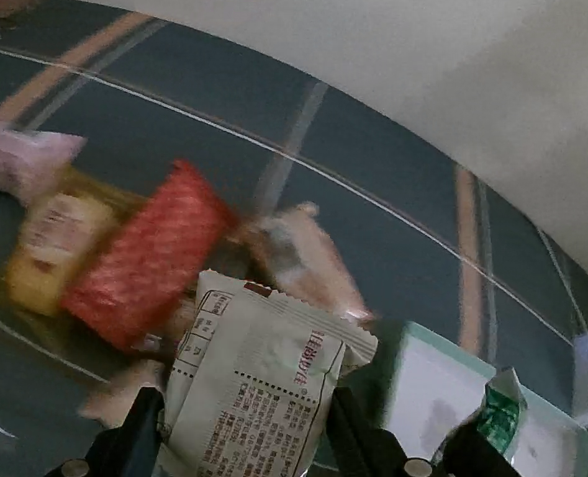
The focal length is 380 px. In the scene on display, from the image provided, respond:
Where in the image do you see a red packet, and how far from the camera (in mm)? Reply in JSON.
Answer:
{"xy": [151, 264], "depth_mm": 204}

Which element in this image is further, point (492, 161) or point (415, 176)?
point (492, 161)

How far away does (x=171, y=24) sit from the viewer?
1.289ft

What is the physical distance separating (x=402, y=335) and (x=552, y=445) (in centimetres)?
25.9

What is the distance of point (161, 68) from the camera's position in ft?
1.103

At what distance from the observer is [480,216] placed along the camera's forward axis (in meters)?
0.417

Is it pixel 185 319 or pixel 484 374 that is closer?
pixel 185 319

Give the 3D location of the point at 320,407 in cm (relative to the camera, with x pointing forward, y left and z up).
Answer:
(10.6, -0.9, -5.0)

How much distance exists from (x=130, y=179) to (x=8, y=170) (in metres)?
0.089

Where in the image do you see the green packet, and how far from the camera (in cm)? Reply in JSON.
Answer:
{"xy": [502, 413], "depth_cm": 13.5}

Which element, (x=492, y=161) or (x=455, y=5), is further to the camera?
(x=492, y=161)

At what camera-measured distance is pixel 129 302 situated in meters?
0.189

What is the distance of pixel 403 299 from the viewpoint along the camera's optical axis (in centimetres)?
29.6

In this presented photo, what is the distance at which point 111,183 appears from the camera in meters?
0.246

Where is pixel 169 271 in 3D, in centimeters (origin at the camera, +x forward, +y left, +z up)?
(21.3, 7.2, -1.8)

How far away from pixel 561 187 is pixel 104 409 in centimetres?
57.0

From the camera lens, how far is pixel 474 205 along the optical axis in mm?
425

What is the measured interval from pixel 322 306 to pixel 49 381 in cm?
16.2

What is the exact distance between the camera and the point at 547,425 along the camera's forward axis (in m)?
0.297
